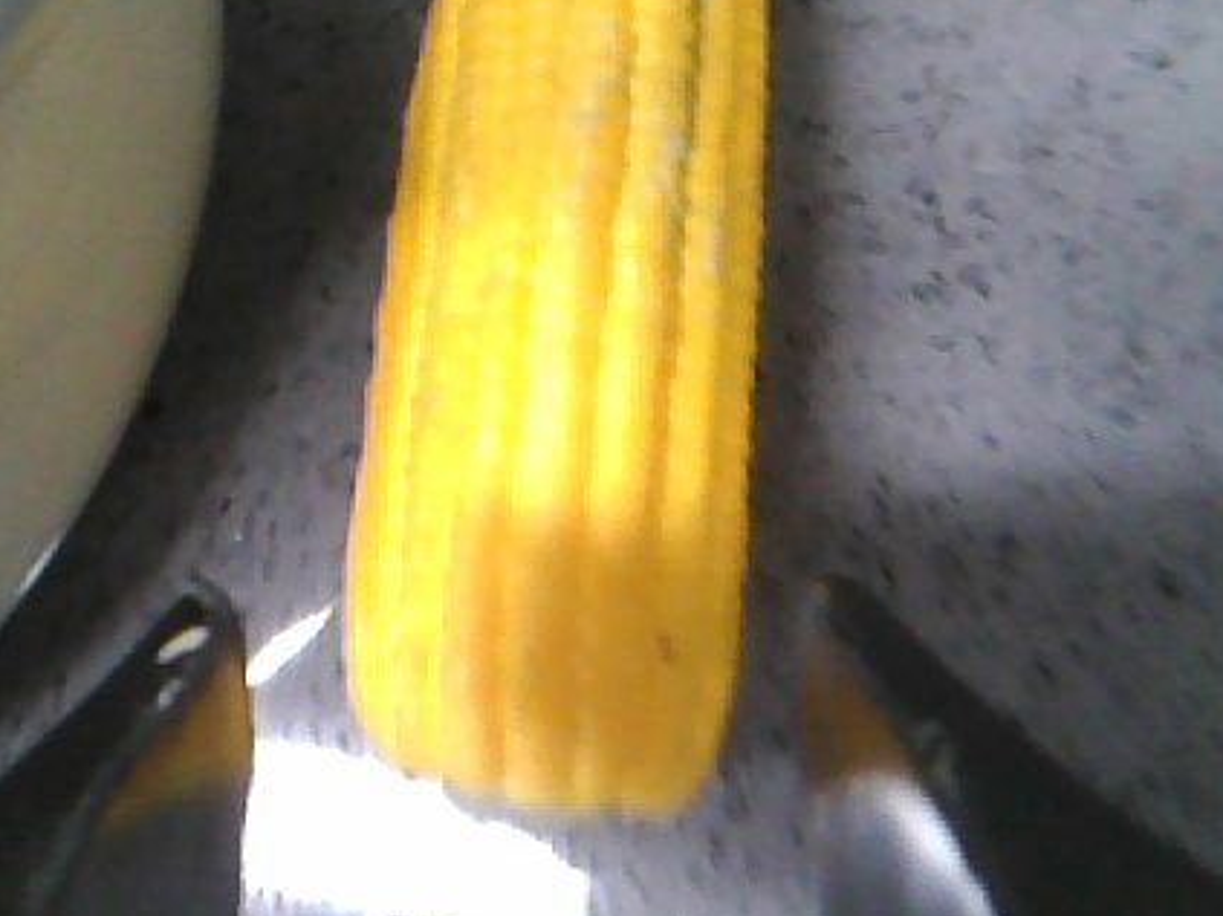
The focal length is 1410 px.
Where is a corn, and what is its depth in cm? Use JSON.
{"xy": [553, 475], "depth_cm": 15.8}
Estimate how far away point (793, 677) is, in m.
0.19
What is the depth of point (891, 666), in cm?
9.8
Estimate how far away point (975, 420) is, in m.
0.20
